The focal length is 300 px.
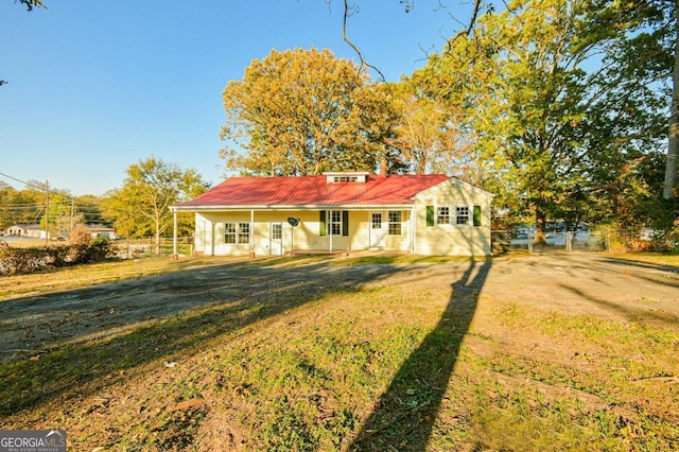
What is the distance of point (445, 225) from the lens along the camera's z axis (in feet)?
52.4

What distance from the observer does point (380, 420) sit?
2.32 metres

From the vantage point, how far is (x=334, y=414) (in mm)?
2395

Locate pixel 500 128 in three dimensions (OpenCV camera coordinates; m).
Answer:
(9.07, -5.48, 17.08)

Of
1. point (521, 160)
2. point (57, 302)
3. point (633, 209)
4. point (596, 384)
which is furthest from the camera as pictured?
point (521, 160)

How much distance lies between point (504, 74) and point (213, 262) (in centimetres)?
1919

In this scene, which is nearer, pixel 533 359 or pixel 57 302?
pixel 533 359

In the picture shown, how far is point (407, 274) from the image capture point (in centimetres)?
970

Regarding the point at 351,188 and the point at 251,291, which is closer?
the point at 251,291

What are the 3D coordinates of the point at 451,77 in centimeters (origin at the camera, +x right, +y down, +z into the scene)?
(329, -435, 888)

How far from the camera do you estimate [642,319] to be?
15.5ft

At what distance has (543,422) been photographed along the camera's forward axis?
89.6 inches

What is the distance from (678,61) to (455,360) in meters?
16.0

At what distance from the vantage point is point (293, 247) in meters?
17.3

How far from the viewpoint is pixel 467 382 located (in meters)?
2.88

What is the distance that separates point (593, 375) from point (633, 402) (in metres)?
0.51

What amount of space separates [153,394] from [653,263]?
16.6 metres

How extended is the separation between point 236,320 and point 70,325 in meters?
2.61

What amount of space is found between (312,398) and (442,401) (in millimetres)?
1114

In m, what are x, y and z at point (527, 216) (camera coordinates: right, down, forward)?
(10.96, -0.52, 17.61)

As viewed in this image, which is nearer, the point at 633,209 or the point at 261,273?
the point at 261,273

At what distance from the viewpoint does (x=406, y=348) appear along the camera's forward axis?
3.68 m

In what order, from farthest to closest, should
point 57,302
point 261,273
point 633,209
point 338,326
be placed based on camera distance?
point 633,209
point 261,273
point 57,302
point 338,326
